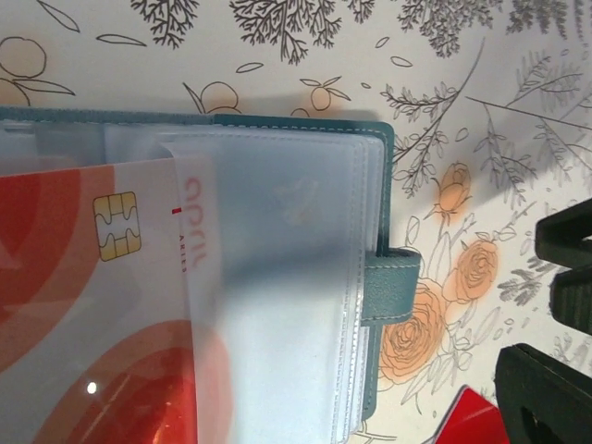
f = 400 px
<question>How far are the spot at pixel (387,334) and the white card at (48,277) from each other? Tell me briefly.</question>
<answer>About 11.3 cm.</answer>
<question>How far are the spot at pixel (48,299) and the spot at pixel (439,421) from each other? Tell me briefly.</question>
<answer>About 16.5 cm.</answer>
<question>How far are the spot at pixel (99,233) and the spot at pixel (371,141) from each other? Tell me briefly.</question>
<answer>About 7.1 cm.</answer>
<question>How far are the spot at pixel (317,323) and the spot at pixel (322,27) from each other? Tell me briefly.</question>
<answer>About 8.2 cm.</answer>
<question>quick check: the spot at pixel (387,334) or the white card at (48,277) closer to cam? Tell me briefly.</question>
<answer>The white card at (48,277) is the nearer one.</answer>
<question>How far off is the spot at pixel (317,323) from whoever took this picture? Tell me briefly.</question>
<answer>About 10.9 cm.</answer>
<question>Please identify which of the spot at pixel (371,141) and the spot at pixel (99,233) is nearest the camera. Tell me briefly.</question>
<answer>It's the spot at pixel (99,233).</answer>
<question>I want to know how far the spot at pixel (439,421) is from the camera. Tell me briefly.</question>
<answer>The spot at pixel (439,421) sits about 17.3 cm away.</answer>
